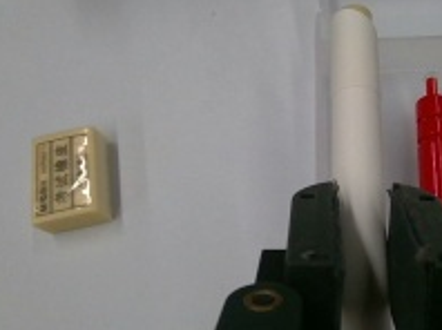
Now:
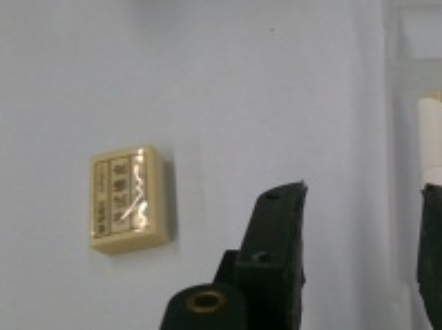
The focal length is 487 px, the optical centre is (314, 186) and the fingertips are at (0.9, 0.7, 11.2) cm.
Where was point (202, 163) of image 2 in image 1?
[144, 143]
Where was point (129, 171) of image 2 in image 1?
[70, 151]
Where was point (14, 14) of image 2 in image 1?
out of view
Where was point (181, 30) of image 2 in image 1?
[124, 15]
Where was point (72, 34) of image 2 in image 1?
[15, 20]
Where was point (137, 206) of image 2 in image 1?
[79, 185]
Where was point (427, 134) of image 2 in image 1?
[358, 112]
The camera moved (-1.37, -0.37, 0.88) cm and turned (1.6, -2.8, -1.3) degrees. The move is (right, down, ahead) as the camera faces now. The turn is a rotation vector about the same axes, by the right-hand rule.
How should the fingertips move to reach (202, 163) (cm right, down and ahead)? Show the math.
In image 1: (144, 143)
Lens distortion: small
Corrected for the turn = (144, 143) rotated by (-1.6, 2.8, 1.3) degrees = (171, 154)
Shift in x = 171 − 202 = -31 px
Pixels from centre = 171 − 314 = -143 px
Depth = (focal length × move right − pixels from centre × move ahead) / shift = (487 × (-1.37) − (-143) × 0.88) / (-31) = (-667.19 − (-125.84)) / (-31) = -541.35 / (-31) = 17.5 cm
Right of the camera = (x − centre x) × depth / focal length = (202 − 314) × 17.5 / 487 = -4.0 cm
Down from the camera = (y − centre y) × depth / focal length = (163 − 186) × 17.5 / 487 = -0.8 cm
From the fingertips = (right, down, depth) − fingertips = (-4.0, -0.8, 17.5) − (0.9, 0.7, 11.2) = (-4.9, -1.5, 6.3) cm
Would closing now pinch that exact spot? no
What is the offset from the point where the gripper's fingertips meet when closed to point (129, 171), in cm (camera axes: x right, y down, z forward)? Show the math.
In image 1: (70, 151)
Lens distortion: small
Corrected for the turn = (70, 151) rotated by (-1.6, 2.8, 1.3) degrees = (100, 160)
Shift in x = 100 − 129 = -29 px
Pixels from centre = 100 − 314 = -214 px
Depth = (focal length × move right − pixels from centre × move ahead) / shift = (487 × (-1.37) − (-214) × 0.88) / (-29) = (-667.19 − (-188.32)) / (-29) = -478.87 / (-29) = 16.5 cm
Right of the camera = (x − centre x) × depth / focal length = (129 − 314) × 16.5 / 487 = -6.3 cm
Down from the camera = (y − centre y) × depth / focal length = (171 − 186) × 16.5 / 487 = -0.5 cm
From the fingertips = (right, down, depth) − fingertips = (-6.3, -0.5, 16.5) − (0.9, 0.7, 11.2) = (-7.2, -1.2, 5.3) cm
Would closing now pinch that exact spot? no
